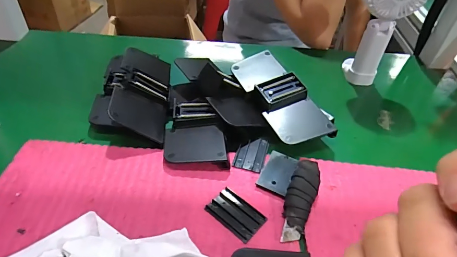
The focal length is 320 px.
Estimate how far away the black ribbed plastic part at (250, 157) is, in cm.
38.5
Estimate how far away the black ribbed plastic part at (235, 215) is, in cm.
32.8
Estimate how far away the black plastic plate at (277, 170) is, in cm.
36.5
